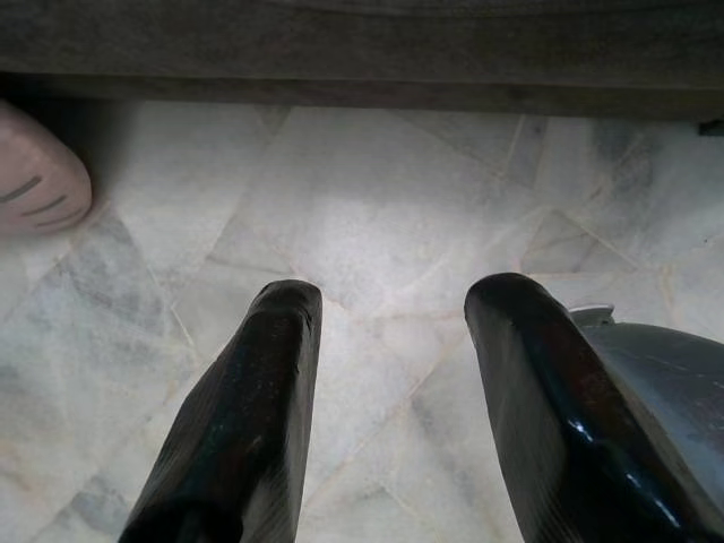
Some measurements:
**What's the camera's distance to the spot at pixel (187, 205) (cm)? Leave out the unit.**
72.9

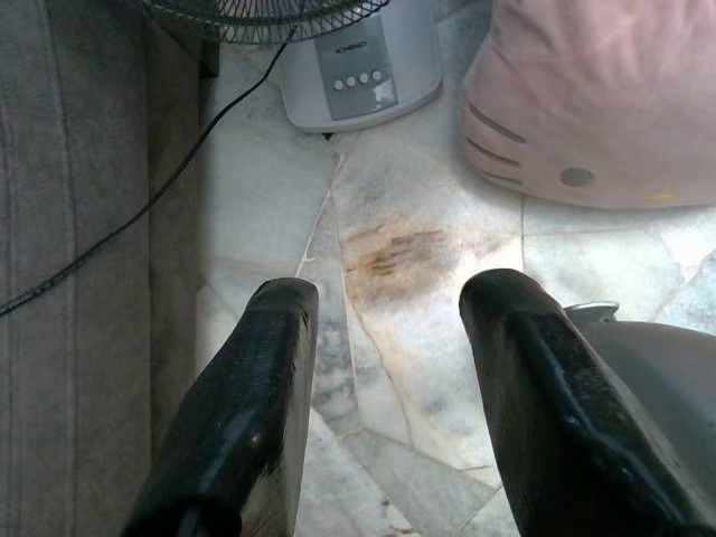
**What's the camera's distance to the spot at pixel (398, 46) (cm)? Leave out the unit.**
59.6

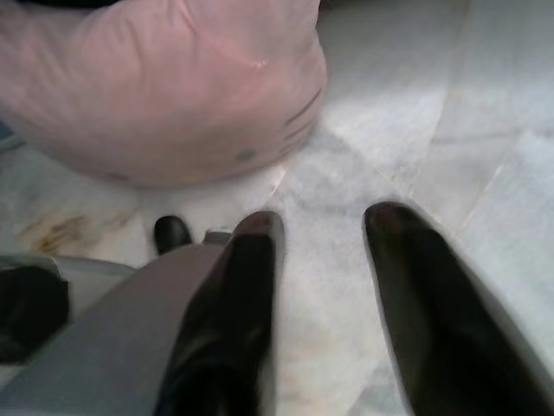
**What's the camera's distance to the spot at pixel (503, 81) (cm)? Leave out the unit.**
57.9

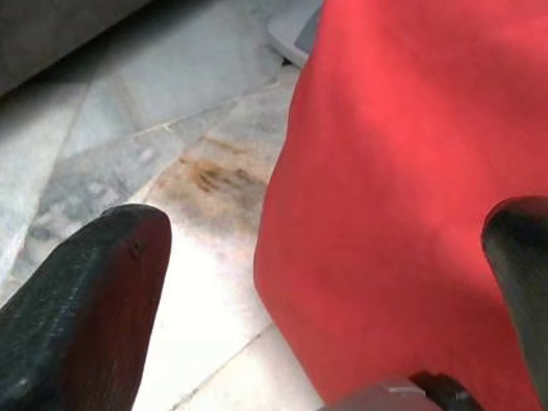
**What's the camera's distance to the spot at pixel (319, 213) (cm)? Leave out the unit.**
32.6

